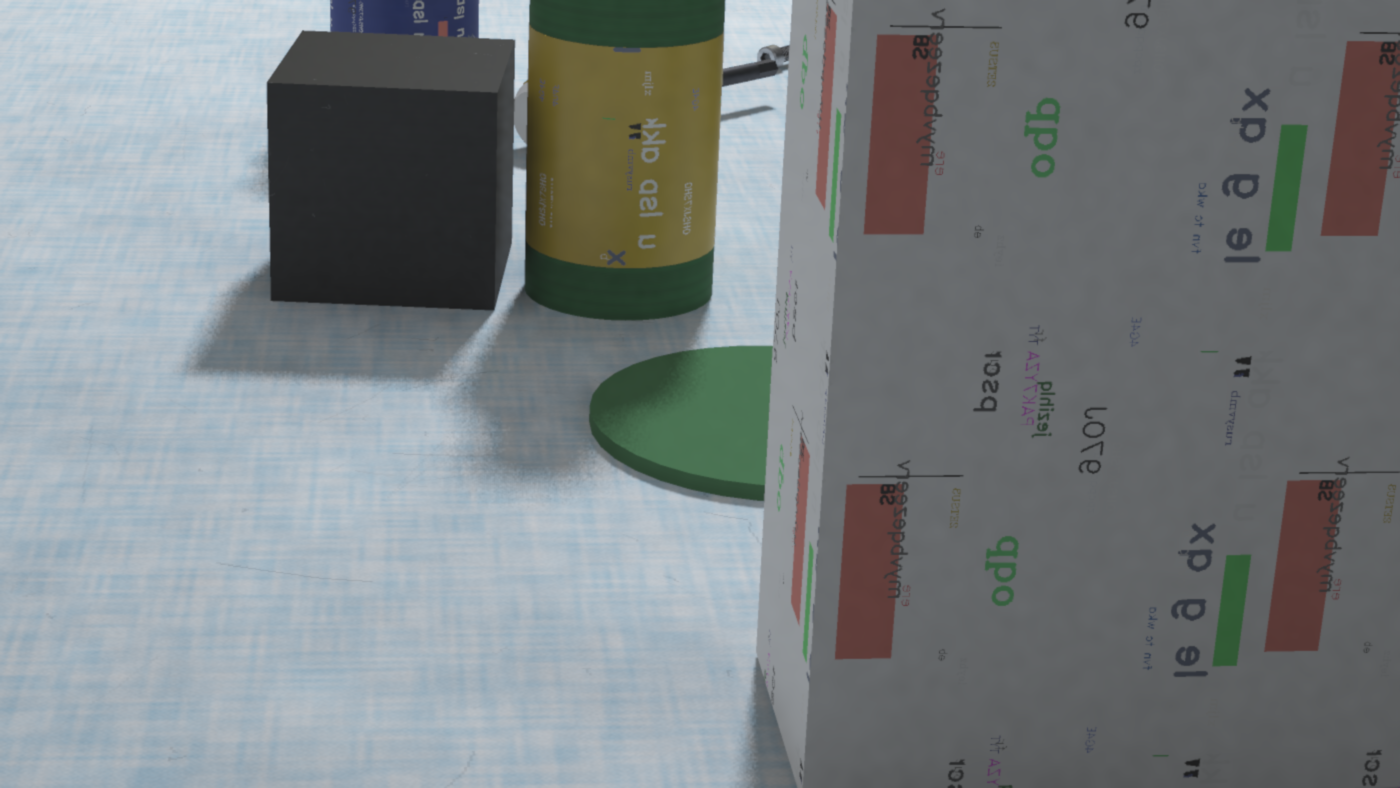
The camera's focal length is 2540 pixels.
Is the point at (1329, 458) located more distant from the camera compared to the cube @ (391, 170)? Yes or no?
no
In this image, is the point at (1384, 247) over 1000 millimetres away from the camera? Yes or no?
no
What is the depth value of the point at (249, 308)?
685 millimetres
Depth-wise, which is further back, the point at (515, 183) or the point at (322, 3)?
the point at (322, 3)
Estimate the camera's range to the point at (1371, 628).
453 millimetres
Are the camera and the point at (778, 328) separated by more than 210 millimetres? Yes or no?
yes
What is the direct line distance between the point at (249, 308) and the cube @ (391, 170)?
54 millimetres
